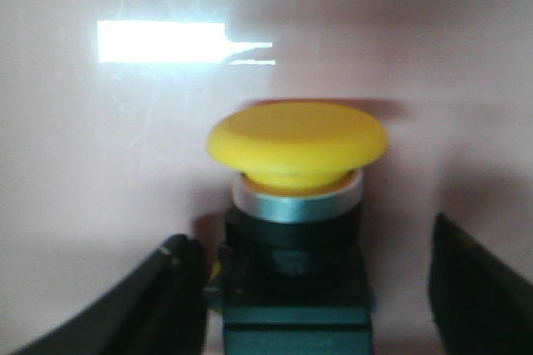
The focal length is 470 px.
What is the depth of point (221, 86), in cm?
12.4
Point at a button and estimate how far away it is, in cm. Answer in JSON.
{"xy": [296, 150], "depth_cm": 9.1}
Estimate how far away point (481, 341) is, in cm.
8.6
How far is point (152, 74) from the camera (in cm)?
12.4
